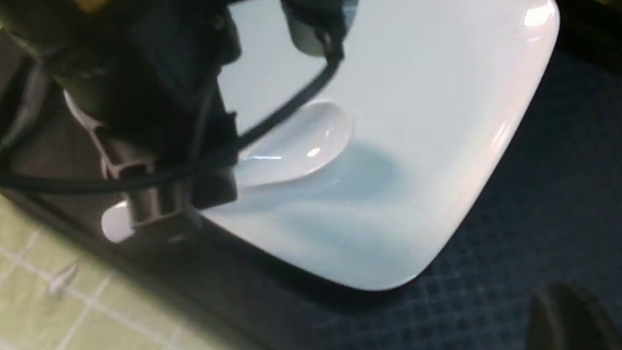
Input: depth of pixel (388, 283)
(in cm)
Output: about 37.3 cm
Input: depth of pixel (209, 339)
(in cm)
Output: about 38.5 cm
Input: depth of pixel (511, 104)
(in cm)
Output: about 41.9 cm
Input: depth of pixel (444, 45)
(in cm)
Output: about 45.0 cm
